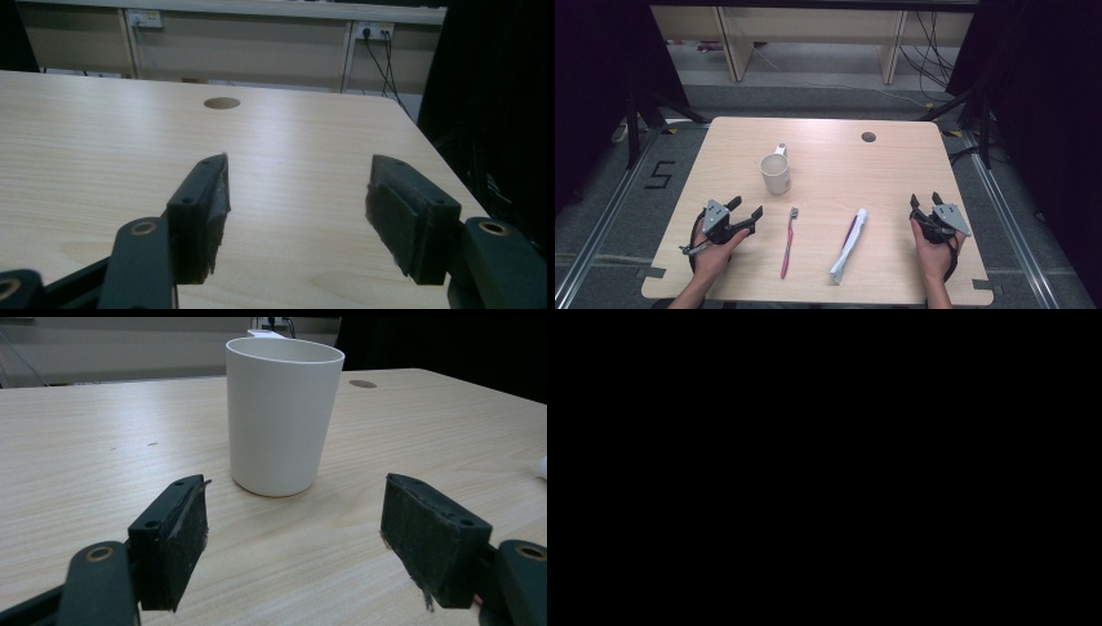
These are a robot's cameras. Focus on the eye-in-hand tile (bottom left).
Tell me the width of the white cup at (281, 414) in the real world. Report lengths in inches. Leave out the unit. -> 3
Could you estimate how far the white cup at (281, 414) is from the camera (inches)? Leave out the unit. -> 7
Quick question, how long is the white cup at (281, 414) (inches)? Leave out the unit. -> 5
